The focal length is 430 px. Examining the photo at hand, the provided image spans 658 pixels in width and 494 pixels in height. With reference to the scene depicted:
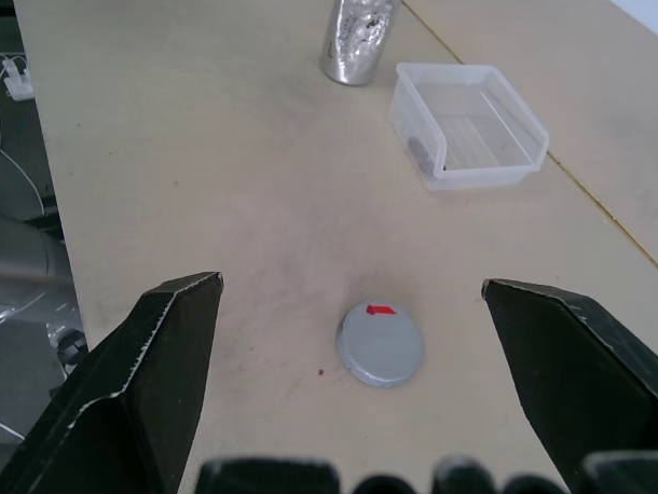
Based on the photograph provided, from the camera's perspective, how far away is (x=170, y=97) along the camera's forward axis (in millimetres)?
320

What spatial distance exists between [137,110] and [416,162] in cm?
21.0

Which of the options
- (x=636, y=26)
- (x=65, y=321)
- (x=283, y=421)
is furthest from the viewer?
(x=636, y=26)

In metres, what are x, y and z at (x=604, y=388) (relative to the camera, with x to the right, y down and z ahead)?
(0.042, 0.022, 0.066)

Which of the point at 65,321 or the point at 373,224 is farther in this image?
the point at 65,321

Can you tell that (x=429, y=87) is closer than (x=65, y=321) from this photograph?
Yes

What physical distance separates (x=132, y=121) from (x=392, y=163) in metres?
0.193

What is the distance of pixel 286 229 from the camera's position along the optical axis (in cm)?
27.4

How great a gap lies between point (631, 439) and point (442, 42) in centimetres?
48.0

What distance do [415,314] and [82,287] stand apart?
0.187 meters

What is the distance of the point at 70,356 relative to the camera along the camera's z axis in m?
0.607

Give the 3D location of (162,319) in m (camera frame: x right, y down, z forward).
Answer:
(-0.027, 0.012, 0.069)

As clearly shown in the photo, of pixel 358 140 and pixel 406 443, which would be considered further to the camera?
pixel 358 140

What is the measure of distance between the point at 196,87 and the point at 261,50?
3.29 inches

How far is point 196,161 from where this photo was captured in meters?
0.289

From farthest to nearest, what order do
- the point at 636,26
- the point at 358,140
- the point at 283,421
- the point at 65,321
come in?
the point at 636,26
the point at 65,321
the point at 358,140
the point at 283,421

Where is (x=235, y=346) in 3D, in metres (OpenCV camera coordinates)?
(-0.048, 0.052, 0.221)

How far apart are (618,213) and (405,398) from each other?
26.6 cm

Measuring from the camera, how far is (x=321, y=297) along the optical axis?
0.250 metres

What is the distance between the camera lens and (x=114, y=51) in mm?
337

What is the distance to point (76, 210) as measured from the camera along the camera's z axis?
0.805 ft

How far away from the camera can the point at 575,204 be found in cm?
35.3

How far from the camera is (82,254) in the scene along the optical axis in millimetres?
231
